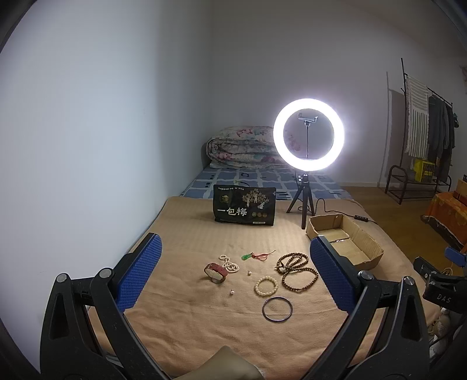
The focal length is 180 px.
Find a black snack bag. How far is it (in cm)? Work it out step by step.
Location: (235, 203)
Opposite edges: (213, 203), (274, 206)
Size in the image = √((274 - 213)² + (206 - 203)²) = 61 px
Physical size ≈ 23.4 cm
Depth = focal length · physical size / size in the image = 180 · 23.4 / 61 = 69.0 cm
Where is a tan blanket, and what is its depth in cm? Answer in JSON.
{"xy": [184, 317], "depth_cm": 30.9}
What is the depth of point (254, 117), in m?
1.707
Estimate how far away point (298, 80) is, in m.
1.530
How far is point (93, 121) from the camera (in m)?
0.347
